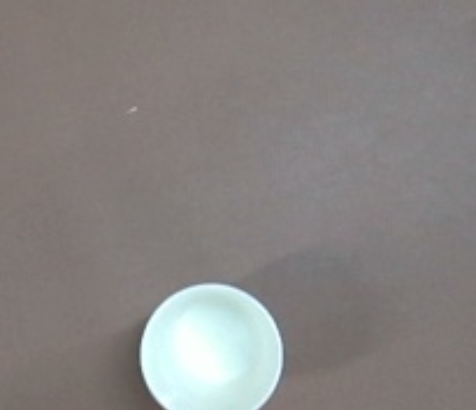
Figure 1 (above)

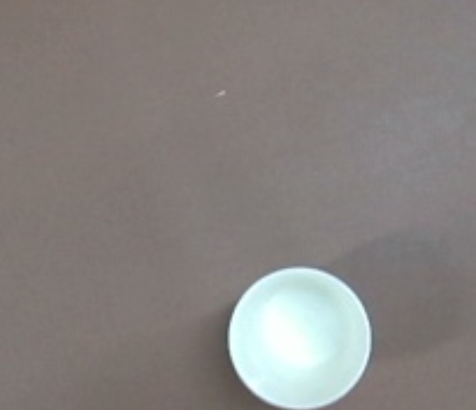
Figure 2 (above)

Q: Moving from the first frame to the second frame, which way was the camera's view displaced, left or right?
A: Left
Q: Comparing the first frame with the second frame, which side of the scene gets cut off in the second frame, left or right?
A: Right
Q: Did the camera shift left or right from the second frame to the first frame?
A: Right
